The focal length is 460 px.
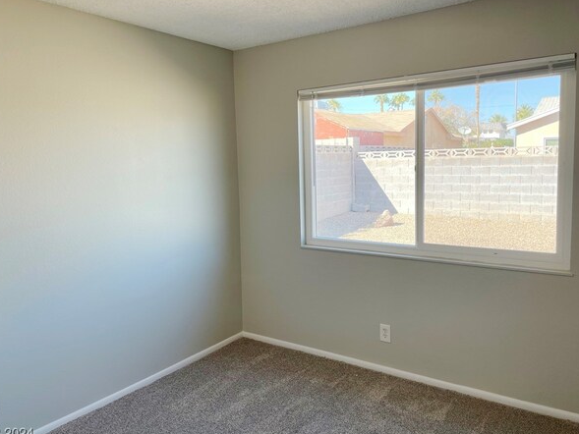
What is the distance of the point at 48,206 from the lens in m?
2.43

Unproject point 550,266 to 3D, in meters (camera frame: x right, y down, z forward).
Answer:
(1.42, 0.27, 2.51)

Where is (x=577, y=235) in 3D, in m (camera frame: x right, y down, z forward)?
(1.49, 0.09, 2.38)

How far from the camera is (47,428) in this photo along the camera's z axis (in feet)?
8.10

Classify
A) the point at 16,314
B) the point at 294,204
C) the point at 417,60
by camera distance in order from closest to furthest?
1. the point at 16,314
2. the point at 417,60
3. the point at 294,204

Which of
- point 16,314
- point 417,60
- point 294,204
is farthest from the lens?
point 294,204

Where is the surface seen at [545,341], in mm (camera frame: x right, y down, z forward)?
(1397, 679, 2522)

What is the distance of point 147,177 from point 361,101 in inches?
58.8

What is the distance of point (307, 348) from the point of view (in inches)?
136

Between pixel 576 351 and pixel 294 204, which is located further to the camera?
pixel 294 204

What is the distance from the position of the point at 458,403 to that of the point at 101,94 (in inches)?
108

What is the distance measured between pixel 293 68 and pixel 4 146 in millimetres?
1894

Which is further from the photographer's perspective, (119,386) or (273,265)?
(273,265)

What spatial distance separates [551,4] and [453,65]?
21.2 inches

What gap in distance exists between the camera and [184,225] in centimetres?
321

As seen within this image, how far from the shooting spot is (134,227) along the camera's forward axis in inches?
113

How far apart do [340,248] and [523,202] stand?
3.93ft

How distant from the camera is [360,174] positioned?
3.16 metres

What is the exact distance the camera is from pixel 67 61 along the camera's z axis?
2480 millimetres

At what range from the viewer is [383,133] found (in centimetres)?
301

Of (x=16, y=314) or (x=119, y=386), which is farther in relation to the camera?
(x=119, y=386)

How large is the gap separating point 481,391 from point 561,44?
1974 mm

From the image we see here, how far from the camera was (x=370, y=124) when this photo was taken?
3063 mm
